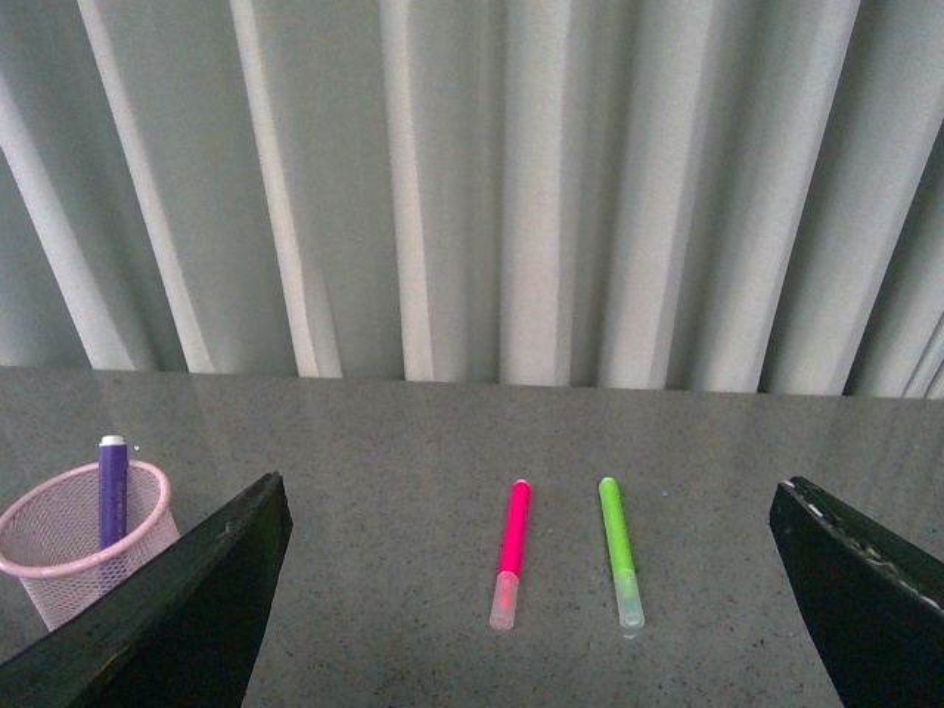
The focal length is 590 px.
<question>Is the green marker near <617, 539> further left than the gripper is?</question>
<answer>No.</answer>
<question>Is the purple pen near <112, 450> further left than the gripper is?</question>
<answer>Yes.</answer>
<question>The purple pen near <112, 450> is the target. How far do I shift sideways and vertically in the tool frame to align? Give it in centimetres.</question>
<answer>23.0 centimetres to the left, 15.7 centimetres down.</answer>
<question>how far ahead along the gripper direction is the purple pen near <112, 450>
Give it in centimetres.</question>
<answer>About 20.6 centimetres.</answer>
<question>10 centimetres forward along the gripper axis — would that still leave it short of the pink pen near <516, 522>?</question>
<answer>Yes.</answer>
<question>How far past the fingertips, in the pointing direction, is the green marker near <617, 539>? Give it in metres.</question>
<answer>About 0.233 metres.</answer>
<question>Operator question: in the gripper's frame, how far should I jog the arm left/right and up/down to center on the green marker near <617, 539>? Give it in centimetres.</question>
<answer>9.8 centimetres to the right, 26.0 centimetres down.</answer>
